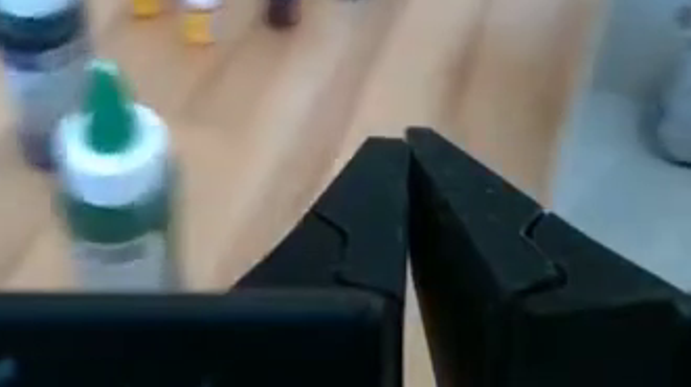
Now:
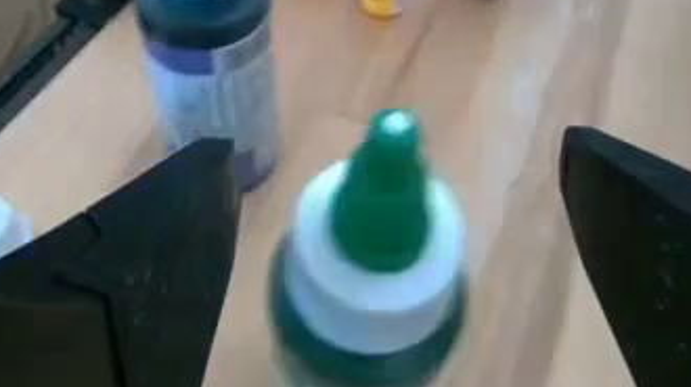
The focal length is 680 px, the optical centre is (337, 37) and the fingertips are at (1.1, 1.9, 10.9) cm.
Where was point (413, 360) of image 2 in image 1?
[137, 211]
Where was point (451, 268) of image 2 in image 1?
[154, 155]
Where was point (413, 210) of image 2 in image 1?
[123, 113]
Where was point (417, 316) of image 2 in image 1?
[132, 178]
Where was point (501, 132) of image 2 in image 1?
[279, 124]
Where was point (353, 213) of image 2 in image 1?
[93, 121]
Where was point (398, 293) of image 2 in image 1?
[120, 164]
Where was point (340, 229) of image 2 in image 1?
[88, 132]
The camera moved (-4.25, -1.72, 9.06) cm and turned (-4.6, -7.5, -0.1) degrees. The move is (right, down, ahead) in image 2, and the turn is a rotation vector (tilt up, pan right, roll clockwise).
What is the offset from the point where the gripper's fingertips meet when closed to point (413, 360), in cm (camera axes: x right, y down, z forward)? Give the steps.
In image 1: (137, 211)
Lens distortion: small
Corrected for the turn = (137, 211) rotated by (4.6, 7.5, 0.1) degrees = (233, 149)
Shift in y = 149 - 360 = -211 px
Pixels from centre = 149 - 37 = 112 px
Depth = (focal length × move down - pixels from centre × move ahead) / shift = (680 × (-1.72) - 112 × 9.06) / (-211) = (-1169.6 - 1014.72) / (-211) = -2184.32 / (-211) = 10.4 cm
Right of the camera = (x - centre x) × depth / focal length = (413 - 337) × 10.4 / 680 = 1.2 cm
Down from the camera = (y - centre y) × depth / focal length = (360 - 37) × 10.4 / 680 = 4.9 cm
From the fingertips = (right, down, depth) - fingertips = (1.2, 4.9, 10.4) - (1.1, 1.9, 10.9) = (0.1, 3.0, -0.5) cm
If I closed now, would that point be between the fingertips? no
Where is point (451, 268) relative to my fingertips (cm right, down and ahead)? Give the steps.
In image 1: (154, 155)
Lens distortion: small
Corrected for the turn = (154, 155) rotated by (4.6, 7.5, 0.1) degrees = (248, 97)
Shift in x = 248 - 451 = -203 px
Pixels from centre = 248 - 337 = -89 px
Depth = (focal length × move right - pixels from centre × move ahead) / shift = (680 × (-4.25) - (-89) × 9.06) / (-203) = (-2890 - (-806.34)) / (-203) = -2083.66 / (-203) = 10.3 cm
Right of the camera = (x - centre x) × depth / focal length = (451 - 337) × 10.3 / 680 = 1.7 cm
Down from the camera = (y - centre y) × depth / focal length = (268 - 37) × 10.3 / 680 = 3.5 cm
From the fingertips = (right, down, depth) - fingertips = (1.7, 3.5, 10.3) - (1.1, 1.9, 10.9) = (0.6, 1.6, -0.6) cm
If I closed now, would that point be between the fingertips? maybe
